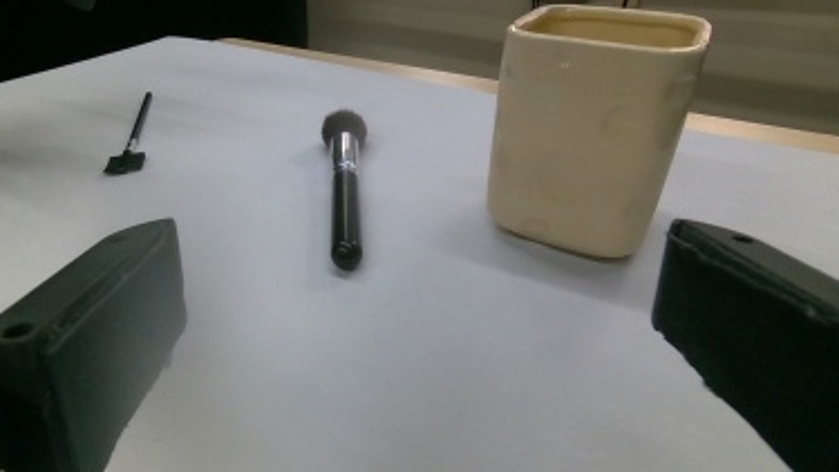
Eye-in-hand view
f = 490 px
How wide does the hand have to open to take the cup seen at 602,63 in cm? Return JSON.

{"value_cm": 7.9}

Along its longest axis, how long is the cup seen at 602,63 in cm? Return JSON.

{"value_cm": 12.9}

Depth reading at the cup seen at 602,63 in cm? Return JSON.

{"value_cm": 19.9}

